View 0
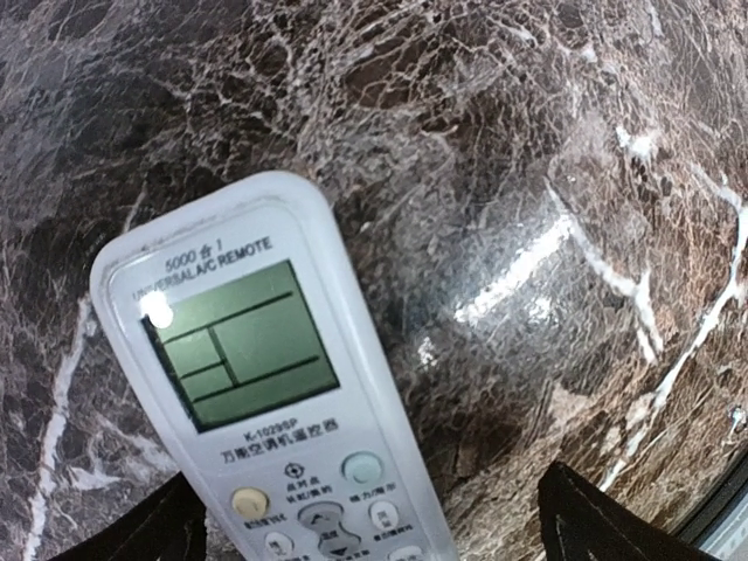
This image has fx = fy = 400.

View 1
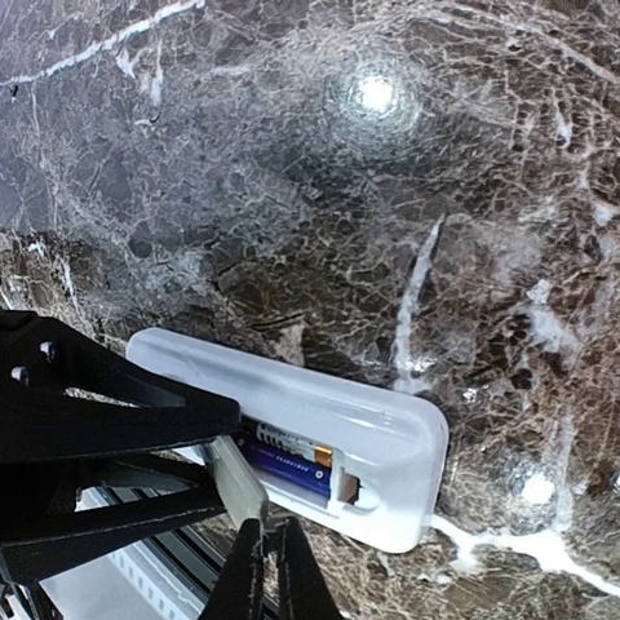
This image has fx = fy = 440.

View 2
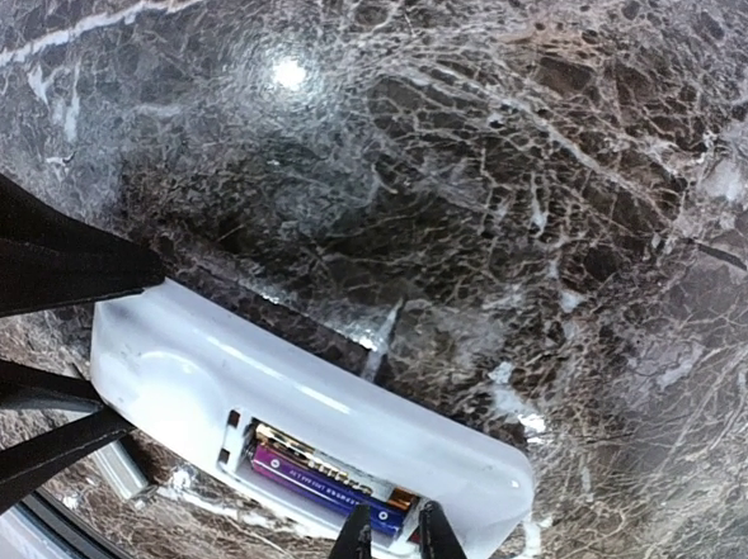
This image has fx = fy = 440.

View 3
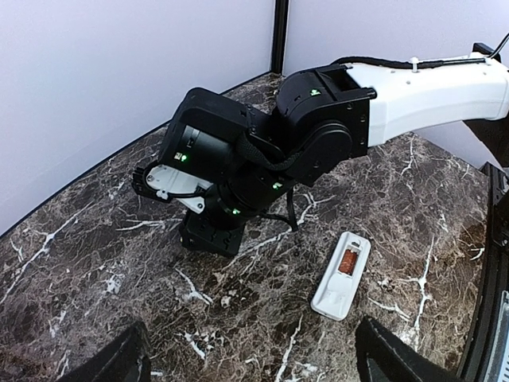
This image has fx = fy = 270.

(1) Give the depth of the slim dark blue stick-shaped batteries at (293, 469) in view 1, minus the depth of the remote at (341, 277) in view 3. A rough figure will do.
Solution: -20 cm
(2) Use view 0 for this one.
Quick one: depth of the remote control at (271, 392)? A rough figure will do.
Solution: 7 cm
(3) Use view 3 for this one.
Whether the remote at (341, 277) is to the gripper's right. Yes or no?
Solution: yes
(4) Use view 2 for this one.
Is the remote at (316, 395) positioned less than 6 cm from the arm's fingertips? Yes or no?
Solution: yes
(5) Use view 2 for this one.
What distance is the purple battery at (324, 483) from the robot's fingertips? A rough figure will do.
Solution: 2 cm
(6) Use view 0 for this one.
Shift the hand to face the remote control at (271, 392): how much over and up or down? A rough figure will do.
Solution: left 2 cm; up 4 cm
